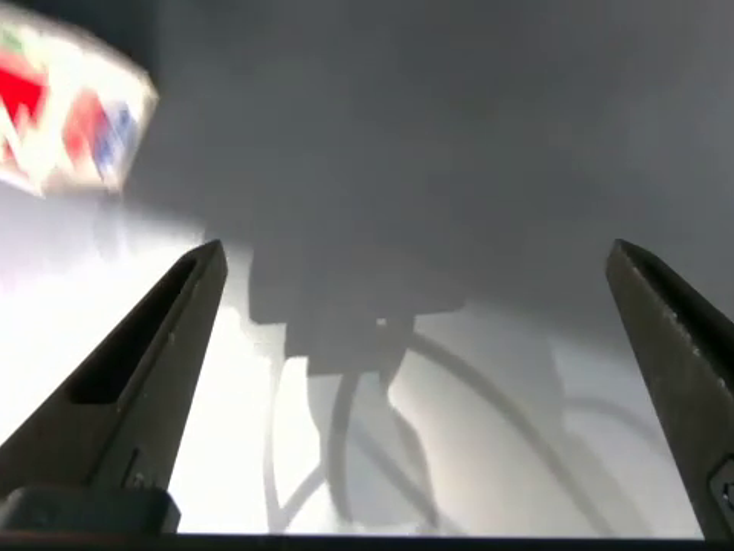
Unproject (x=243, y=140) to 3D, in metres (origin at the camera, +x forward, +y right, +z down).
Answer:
(0.176, -0.043, -0.047)

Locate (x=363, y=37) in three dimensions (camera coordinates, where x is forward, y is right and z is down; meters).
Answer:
(0.183, -0.001, -0.087)

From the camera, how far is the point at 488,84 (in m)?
0.192

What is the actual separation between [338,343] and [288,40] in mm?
110

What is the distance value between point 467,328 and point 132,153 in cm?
13.4

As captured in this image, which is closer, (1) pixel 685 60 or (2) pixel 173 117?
(2) pixel 173 117

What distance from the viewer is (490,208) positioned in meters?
0.193

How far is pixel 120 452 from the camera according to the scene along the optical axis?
7.4cm

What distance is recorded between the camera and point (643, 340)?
0.108 metres

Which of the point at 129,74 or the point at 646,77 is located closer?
the point at 129,74

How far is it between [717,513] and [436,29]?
0.172m

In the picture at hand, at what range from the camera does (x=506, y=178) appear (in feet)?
0.636

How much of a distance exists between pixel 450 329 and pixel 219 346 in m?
0.085

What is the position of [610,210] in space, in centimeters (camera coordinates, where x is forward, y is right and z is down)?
(20.2, 9.9, -2.6)

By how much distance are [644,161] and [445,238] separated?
0.092 meters

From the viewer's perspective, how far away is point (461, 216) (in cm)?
19.1

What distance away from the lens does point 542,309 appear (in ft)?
0.649

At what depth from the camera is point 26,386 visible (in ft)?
0.547

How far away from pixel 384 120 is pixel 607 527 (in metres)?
0.186

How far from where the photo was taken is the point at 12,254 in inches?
6.50
